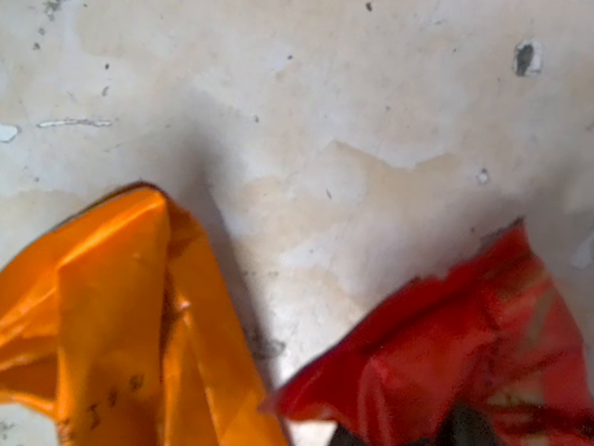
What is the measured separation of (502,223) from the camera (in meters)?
0.111

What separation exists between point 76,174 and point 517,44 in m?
0.108

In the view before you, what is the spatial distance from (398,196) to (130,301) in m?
0.056

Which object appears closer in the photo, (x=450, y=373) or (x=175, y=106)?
(x=450, y=373)

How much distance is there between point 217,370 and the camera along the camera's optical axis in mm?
122

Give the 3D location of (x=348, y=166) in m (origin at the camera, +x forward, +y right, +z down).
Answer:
(0.121, 0.012, -0.012)

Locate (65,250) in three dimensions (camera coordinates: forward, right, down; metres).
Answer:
(0.115, -0.042, 0.004)

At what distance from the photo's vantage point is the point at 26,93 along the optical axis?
145mm

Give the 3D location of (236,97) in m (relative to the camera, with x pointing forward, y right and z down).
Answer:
(0.127, -0.013, -0.027)

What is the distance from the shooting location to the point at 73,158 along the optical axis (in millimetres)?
143

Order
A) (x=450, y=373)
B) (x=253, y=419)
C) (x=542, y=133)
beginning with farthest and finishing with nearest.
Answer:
(x=253, y=419)
(x=542, y=133)
(x=450, y=373)

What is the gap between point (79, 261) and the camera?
0.114 metres

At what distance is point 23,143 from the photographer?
0.147 m

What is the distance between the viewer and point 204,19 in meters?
0.127

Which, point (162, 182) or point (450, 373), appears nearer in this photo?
point (450, 373)

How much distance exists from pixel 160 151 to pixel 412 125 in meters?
0.060

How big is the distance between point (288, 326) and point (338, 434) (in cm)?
4.0

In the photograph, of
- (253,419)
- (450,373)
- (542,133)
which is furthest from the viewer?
(253,419)

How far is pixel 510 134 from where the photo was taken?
108 mm

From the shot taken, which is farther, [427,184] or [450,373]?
[427,184]

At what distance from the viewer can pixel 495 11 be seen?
10.5cm

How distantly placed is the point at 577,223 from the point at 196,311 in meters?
0.080

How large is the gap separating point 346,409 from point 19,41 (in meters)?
0.117
